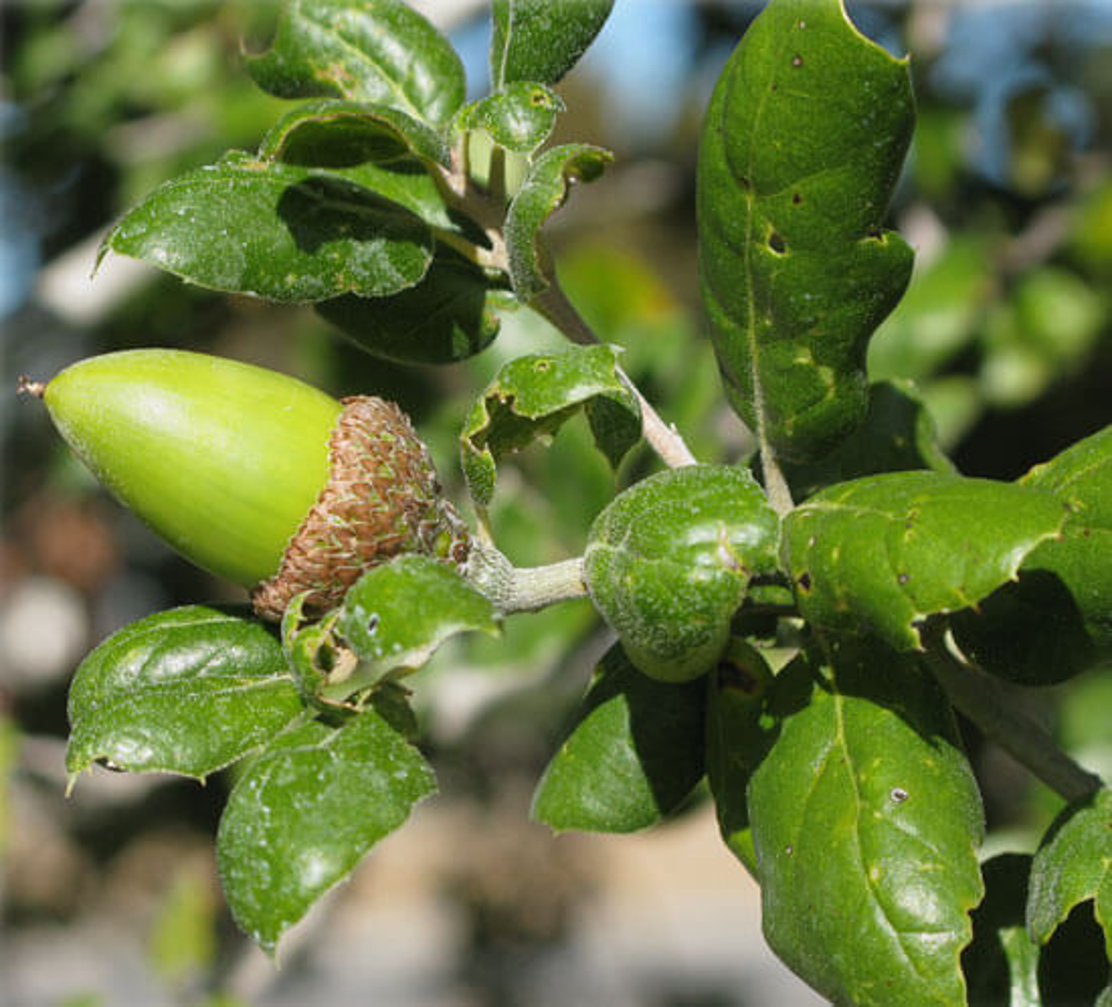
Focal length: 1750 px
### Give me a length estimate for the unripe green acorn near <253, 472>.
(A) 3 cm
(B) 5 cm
A

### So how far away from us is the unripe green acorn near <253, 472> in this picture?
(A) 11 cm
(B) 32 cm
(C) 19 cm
A

